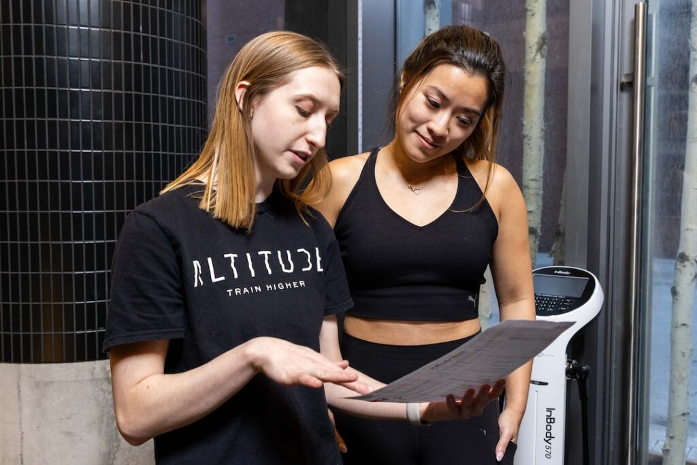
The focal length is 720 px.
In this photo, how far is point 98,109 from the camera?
2.39m

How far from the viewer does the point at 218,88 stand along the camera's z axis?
1.16m

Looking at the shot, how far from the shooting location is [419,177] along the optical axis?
1.57m

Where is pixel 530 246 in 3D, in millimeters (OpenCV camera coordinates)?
(635, 50, 2510)

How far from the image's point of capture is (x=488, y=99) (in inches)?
58.3

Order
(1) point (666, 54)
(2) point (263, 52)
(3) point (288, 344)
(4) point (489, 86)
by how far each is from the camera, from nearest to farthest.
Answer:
(3) point (288, 344)
(2) point (263, 52)
(4) point (489, 86)
(1) point (666, 54)

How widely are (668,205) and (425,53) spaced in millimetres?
1144

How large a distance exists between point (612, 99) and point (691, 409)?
1.00m

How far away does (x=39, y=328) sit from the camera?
245 cm

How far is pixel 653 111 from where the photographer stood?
7.32 feet

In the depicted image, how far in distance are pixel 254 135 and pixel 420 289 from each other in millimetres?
552

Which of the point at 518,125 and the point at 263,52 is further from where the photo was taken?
the point at 518,125

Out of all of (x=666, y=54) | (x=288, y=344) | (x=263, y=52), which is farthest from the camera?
(x=666, y=54)

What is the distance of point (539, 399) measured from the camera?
198cm

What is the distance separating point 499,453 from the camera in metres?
1.45

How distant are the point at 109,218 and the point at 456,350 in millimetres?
1802

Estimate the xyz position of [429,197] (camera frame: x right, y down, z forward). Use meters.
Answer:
(0.17, -0.08, 1.54)

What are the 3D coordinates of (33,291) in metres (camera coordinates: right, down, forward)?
(-1.06, 0.20, 2.43)

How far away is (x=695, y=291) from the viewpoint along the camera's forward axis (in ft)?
7.20

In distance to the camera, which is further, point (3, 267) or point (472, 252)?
point (3, 267)

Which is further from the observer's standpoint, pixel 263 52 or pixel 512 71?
pixel 512 71

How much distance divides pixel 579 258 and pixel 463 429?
1081mm

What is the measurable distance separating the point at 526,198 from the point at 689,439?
0.92 m
